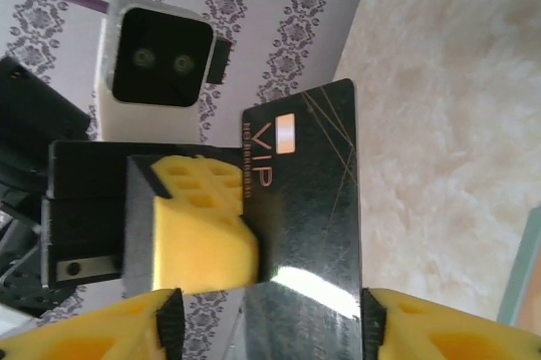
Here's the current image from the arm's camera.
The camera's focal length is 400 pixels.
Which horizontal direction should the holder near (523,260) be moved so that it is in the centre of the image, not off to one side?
Left
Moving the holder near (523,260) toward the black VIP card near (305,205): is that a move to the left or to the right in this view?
Left
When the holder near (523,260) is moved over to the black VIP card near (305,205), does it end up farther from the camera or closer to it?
Closer
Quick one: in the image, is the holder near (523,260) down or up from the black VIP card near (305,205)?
Down
